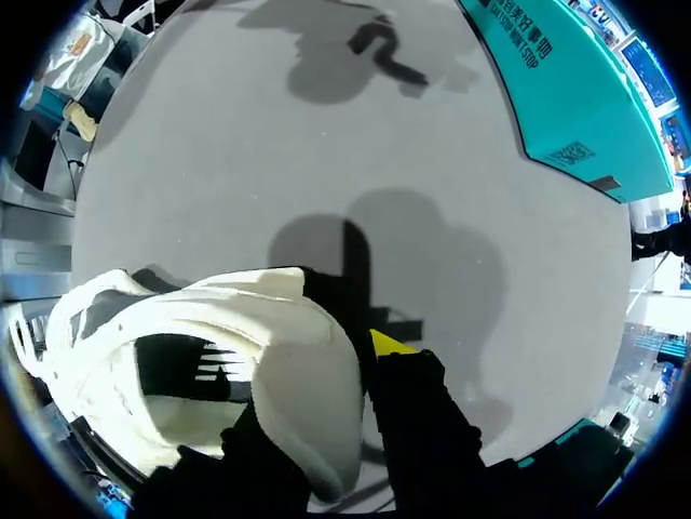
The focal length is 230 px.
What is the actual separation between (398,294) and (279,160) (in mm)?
133

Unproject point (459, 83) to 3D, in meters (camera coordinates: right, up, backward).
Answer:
(0.108, 0.165, -0.165)

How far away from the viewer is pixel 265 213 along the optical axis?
0.158 m

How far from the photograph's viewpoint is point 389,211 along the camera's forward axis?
159 mm

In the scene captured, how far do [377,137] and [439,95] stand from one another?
0.270 feet

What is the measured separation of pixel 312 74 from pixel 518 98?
210mm

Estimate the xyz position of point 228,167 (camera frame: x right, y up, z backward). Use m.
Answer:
(-0.099, 0.067, -0.159)

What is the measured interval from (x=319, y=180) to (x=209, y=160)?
0.101 metres

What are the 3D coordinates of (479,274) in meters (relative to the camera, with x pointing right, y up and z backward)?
(0.101, -0.019, -0.158)

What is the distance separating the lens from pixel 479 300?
0.515 ft

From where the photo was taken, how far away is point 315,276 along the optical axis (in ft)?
0.514

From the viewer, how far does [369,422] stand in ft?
0.496

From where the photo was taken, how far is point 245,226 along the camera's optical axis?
15.8 cm

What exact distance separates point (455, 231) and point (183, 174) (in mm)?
236

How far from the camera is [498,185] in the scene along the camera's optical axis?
0.161 m

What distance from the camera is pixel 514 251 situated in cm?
15.9

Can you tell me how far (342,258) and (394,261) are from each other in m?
0.036

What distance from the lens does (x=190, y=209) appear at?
6.20 inches
